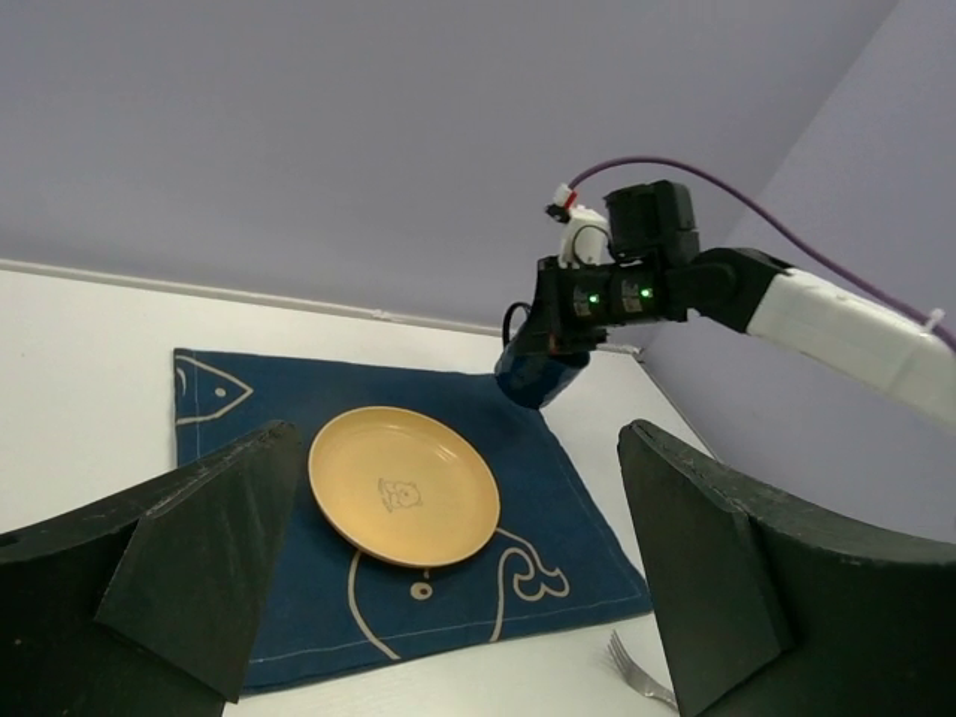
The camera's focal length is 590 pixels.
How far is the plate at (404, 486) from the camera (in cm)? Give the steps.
Actual size ≈ 19.9 cm
Opposite edges: (313, 442), (494, 533)
Apparent size = √((494 − 313)² + (533 − 442)²) = 203 px
Depth = focal length × actual size / apparent size = 590 × 19.9 / 203 = 57.8 cm
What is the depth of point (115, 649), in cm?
7.7
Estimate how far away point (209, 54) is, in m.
0.574
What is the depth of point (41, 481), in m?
0.450
